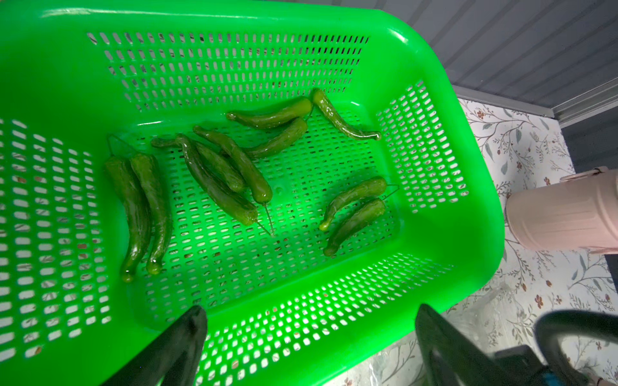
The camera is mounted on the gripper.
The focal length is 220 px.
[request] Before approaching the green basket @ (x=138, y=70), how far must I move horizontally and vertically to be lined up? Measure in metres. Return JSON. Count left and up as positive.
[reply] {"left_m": 0.143, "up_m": 0.092}
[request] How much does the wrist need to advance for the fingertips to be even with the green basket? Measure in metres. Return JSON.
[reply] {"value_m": 0.144}
